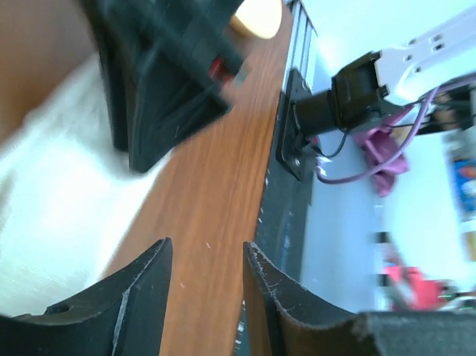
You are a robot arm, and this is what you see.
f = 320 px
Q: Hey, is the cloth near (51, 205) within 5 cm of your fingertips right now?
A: No
